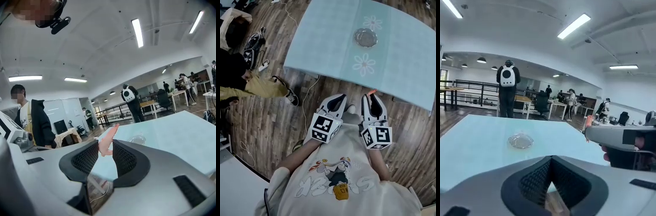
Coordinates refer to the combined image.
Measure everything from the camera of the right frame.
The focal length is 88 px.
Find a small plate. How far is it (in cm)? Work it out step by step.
Pixel: (521, 140)
Endpoints: (508, 140), (533, 140)
Size in the image = 533 − 508 = 25 px
Real size ≈ 16.0 cm
Depth = focal length × real size ÷ size in the image = 88 × 16.0 ÷ 25 = 56.3 cm
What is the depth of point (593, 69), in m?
4.127
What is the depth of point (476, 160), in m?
0.321
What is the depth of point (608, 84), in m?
4.342
